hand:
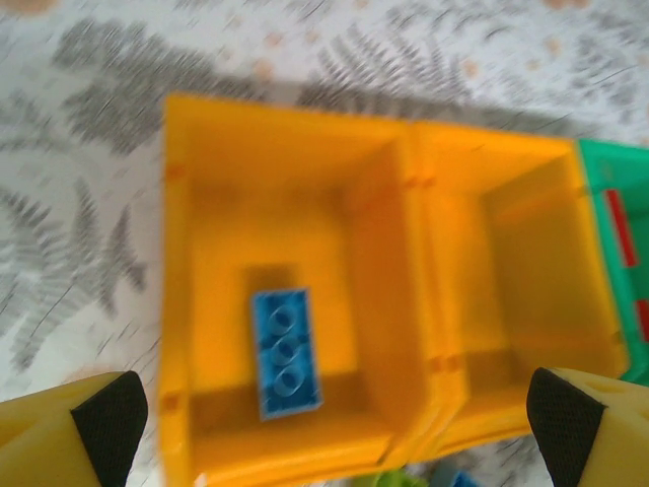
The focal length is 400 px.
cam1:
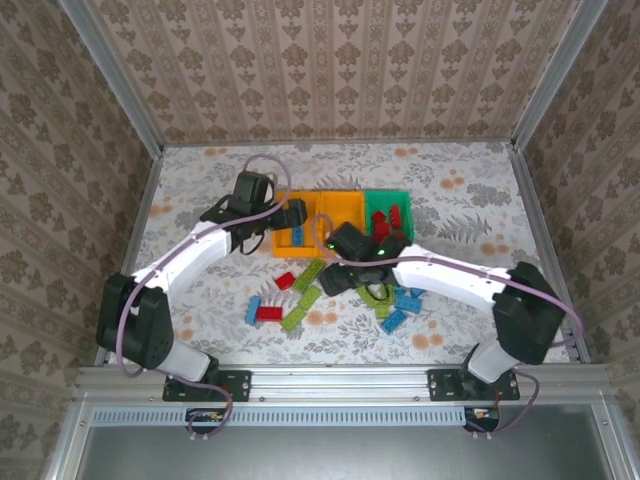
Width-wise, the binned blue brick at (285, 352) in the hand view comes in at 3 centimetres.
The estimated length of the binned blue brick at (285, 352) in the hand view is 6 centimetres.
